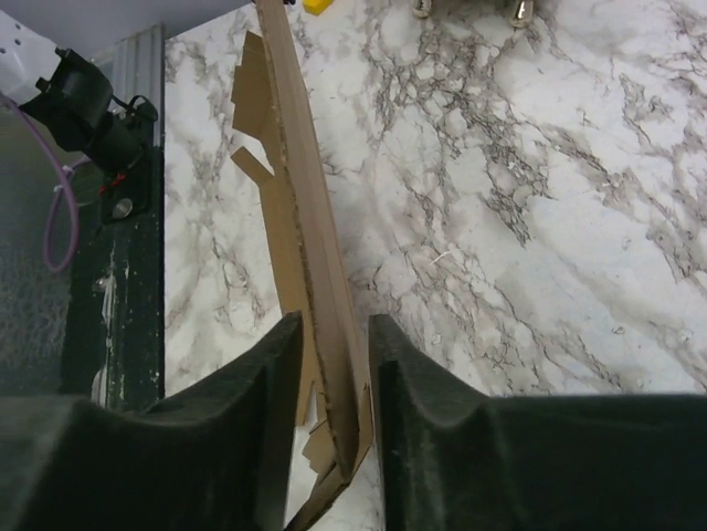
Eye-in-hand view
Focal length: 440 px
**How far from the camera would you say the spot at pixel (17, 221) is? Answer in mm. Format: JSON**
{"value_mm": 614}

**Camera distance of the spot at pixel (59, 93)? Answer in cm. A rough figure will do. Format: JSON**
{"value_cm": 47}

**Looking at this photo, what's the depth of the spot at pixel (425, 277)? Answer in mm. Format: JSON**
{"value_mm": 410}

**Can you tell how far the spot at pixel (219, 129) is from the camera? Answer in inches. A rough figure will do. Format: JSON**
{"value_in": 23}

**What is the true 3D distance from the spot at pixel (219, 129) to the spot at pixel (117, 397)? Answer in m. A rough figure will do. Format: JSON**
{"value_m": 0.35}

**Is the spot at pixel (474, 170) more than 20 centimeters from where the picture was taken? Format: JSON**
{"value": true}

